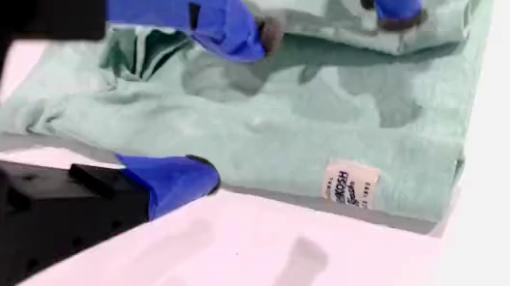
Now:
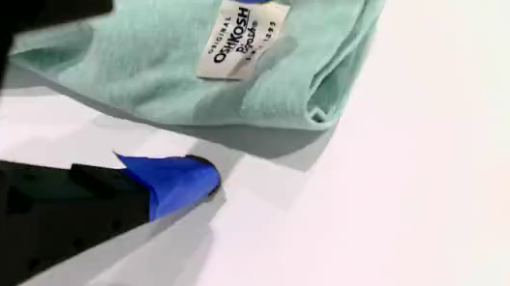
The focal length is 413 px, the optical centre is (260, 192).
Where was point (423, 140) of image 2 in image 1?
out of view
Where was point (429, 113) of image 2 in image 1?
out of view
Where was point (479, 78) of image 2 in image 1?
out of view
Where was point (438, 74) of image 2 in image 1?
out of view
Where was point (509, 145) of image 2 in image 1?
out of view
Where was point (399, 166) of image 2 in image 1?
out of view
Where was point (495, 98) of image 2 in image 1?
out of view
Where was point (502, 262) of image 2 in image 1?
out of view
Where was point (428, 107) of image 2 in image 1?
out of view
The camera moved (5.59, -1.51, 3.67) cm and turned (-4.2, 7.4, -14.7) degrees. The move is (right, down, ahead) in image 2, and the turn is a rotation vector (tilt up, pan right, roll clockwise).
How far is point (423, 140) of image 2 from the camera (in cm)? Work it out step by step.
In image 1: out of view, so can't triangulate
Depth ≈ 11.8 cm
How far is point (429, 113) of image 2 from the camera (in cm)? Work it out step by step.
In image 1: out of view, so can't triangulate
Depth ≈ 12.2 cm
